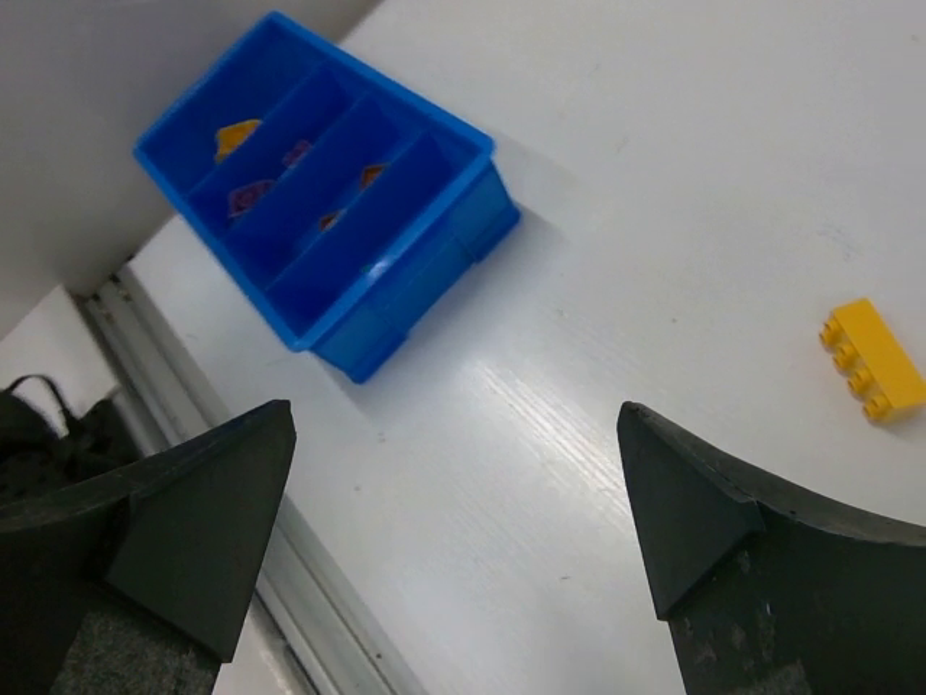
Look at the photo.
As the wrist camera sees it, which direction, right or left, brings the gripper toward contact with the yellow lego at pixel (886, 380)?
right
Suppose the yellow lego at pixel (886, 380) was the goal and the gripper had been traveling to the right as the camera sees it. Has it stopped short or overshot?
stopped short
